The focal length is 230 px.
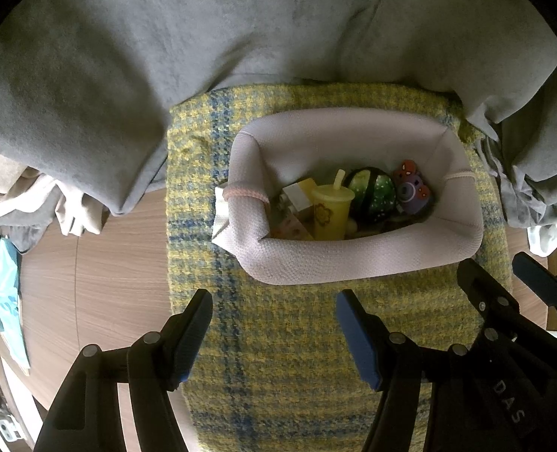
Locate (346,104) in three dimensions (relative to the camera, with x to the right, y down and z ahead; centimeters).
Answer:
(9.7, -17.2, 28.2)

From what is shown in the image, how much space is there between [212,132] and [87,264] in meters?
0.311

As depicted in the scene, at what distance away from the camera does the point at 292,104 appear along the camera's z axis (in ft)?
0.927

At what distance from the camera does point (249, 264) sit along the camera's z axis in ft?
0.550

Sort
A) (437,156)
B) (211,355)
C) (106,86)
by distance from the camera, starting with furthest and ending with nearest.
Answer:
(211,355), (437,156), (106,86)

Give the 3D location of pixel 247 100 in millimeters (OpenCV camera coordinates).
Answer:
(-40, -168, 272)

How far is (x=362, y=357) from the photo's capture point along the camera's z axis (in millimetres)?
73

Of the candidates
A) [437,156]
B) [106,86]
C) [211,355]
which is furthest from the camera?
[211,355]

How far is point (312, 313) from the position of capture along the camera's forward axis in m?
0.249

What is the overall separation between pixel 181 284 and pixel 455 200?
0.325m

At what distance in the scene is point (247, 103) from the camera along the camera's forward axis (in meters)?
0.274

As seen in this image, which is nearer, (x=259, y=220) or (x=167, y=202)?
(x=259, y=220)

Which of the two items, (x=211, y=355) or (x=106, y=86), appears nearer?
(x=106, y=86)

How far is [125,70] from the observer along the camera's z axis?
159 millimetres

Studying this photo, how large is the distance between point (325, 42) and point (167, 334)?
0.281 meters

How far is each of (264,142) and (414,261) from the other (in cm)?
16.1

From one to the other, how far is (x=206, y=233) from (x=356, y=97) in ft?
0.918

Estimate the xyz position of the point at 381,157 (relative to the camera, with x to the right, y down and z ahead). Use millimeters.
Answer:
(120, -79, 240)

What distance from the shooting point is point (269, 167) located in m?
0.209

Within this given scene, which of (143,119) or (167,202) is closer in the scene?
(143,119)

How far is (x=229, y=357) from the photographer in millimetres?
244

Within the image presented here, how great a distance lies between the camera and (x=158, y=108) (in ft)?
0.802

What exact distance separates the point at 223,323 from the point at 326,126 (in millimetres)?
244
